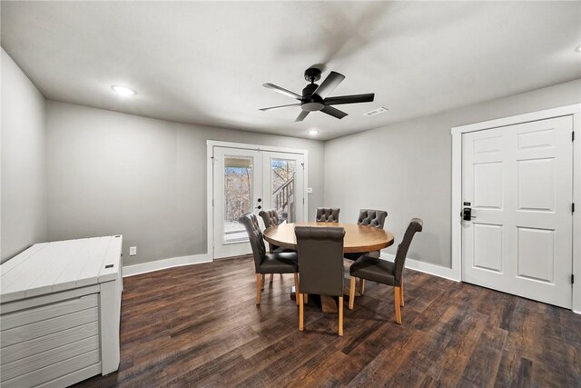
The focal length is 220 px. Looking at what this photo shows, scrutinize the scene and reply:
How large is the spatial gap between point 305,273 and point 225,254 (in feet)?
8.23

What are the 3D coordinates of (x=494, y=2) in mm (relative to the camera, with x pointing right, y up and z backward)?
(1242, 1168, -1330)

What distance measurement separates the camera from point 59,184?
2785mm

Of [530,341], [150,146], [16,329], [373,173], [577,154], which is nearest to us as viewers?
[16,329]

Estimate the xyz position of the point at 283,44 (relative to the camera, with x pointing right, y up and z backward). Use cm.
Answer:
(-5, 117, -170)

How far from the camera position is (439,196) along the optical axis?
3.27 meters

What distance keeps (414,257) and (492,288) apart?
3.14ft

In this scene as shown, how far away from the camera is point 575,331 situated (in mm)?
1946

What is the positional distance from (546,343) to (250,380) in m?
2.40

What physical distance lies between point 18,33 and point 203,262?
3.28m

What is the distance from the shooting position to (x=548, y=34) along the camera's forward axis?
1606mm

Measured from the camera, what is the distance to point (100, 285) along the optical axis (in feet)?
4.80

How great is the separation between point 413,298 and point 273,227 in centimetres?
190

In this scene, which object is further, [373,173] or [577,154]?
[373,173]

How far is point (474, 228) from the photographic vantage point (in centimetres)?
295

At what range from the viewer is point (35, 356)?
1.30 m

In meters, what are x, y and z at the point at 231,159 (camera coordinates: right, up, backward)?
(-1.10, 0.65, -4.10)

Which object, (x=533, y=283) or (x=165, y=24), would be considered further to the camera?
(x=533, y=283)

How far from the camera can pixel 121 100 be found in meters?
2.75

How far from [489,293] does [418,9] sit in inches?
126

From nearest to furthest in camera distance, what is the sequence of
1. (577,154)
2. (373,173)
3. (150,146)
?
(577,154)
(150,146)
(373,173)

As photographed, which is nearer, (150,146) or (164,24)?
(164,24)

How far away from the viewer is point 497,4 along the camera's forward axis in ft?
4.42
